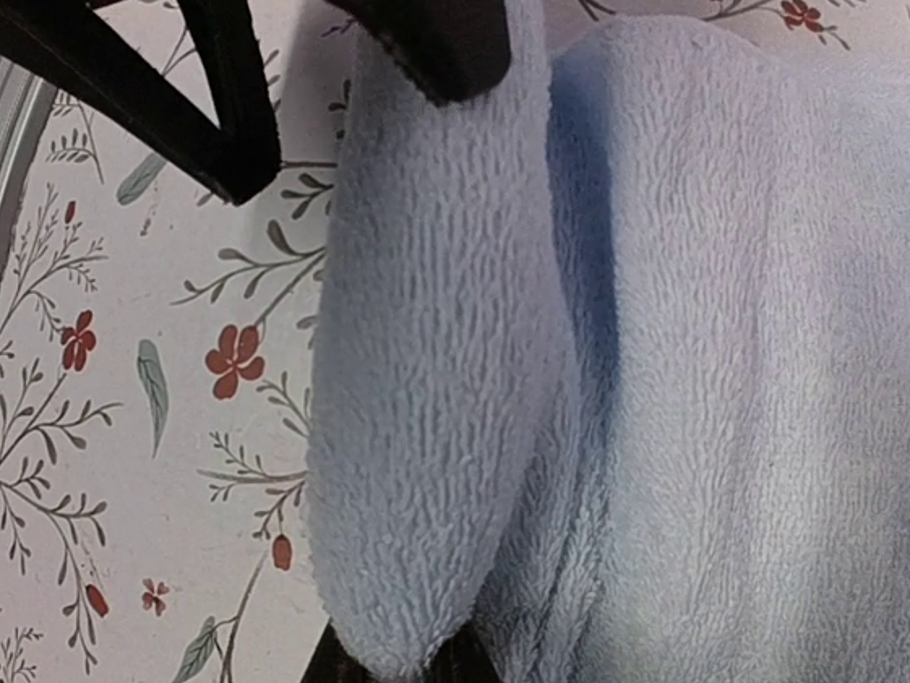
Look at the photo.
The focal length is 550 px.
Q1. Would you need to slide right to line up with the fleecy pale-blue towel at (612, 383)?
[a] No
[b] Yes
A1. [b]

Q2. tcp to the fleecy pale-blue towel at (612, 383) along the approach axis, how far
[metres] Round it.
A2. 0.02m

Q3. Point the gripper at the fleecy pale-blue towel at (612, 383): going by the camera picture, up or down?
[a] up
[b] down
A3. [a]

